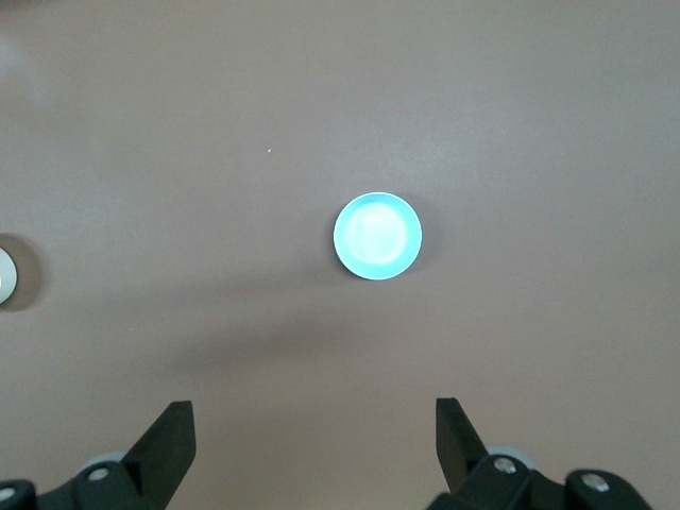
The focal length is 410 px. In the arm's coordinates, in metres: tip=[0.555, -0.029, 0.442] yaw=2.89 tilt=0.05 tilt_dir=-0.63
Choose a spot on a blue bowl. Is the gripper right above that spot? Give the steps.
Blue bowl: at (378, 233)
Where the gripper would land: (345, 267)
Offset right in the image: about 0.049 m
Offset up in the image: about 0.050 m
Image right, in the arm's axes = (cos(yaw), sin(yaw)) = (cos(2.89), sin(2.89)) = (-0.969, 0.249)
Image up, in the arm's axes = (-sin(yaw), cos(yaw)) = (-0.249, -0.969)
Move = offset right * image right + offset up * image up = 0.049 * (-0.969, 0.249) + 0.050 * (-0.249, -0.969) = (-0.060, -0.036) m
Goal = tip + move = (0.555, -0.029) + (-0.060, -0.036) = (0.495, -0.065) m
Distance to move = sqrt((-0.060)^2 + (-0.036)^2) = 0.070 m
Lined up (within 0.02 m)? 0.070 >= 0.02, so no
